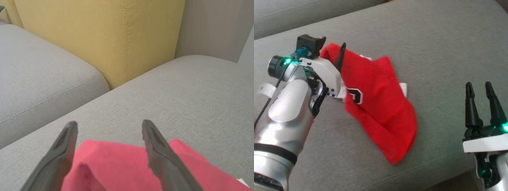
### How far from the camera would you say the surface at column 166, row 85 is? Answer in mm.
around 425 mm

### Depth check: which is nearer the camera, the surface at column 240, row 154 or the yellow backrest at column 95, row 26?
the surface at column 240, row 154

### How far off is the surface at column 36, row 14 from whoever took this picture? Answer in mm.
around 911 mm

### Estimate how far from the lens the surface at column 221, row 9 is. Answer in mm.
around 589 mm

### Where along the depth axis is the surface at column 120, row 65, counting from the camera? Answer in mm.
around 578 mm

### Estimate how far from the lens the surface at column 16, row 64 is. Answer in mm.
around 557 mm

